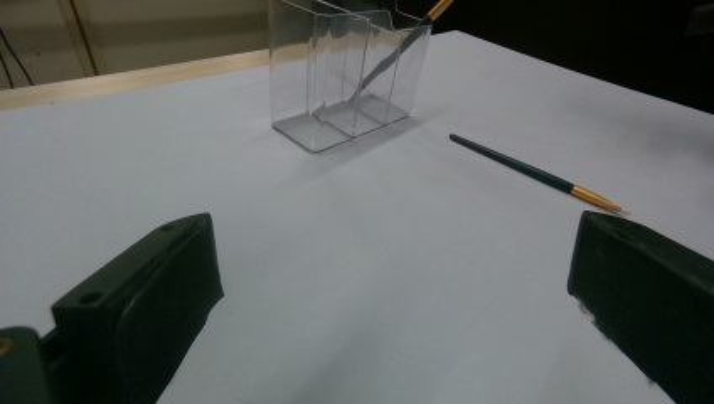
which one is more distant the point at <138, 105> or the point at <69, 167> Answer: the point at <138, 105>
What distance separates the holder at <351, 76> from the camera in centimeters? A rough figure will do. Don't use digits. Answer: twenty-six centimetres
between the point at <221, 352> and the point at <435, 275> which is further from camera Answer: the point at <435, 275>
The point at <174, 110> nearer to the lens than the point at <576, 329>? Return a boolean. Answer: false
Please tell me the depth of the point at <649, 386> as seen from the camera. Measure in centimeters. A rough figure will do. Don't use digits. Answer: seventeen centimetres
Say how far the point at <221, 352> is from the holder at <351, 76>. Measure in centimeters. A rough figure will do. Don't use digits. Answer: twenty centimetres
